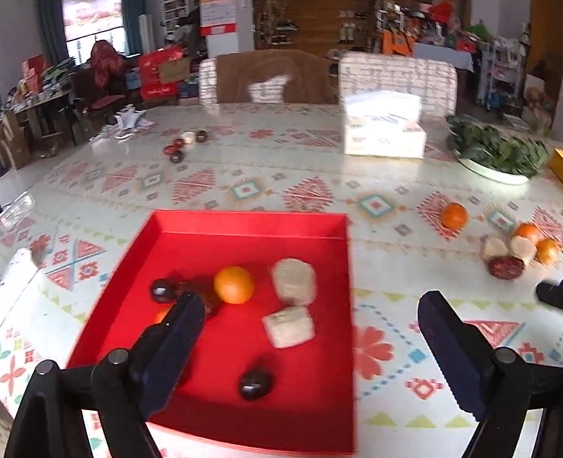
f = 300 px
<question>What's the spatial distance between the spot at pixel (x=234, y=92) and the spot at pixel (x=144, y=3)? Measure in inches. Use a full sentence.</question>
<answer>distance from the spot at pixel (x=234, y=92) to the spot at pixel (x=144, y=3) is roughly 282.5 in</answer>
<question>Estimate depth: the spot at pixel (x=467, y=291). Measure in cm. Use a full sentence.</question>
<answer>The spot at pixel (x=467, y=291) has a depth from the camera of 24.9 cm.</answer>
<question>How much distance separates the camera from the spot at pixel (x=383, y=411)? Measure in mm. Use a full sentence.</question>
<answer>The distance between the lens and the spot at pixel (x=383, y=411) is 179 mm.</answer>
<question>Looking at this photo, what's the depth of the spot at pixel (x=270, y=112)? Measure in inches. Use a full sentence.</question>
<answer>Relative to the camera, the spot at pixel (x=270, y=112) sits at a depth of 27.3 in.</answer>
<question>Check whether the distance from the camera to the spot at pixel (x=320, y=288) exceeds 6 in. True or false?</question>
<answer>True.</answer>
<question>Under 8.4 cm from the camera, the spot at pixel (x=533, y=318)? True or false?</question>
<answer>False.</answer>
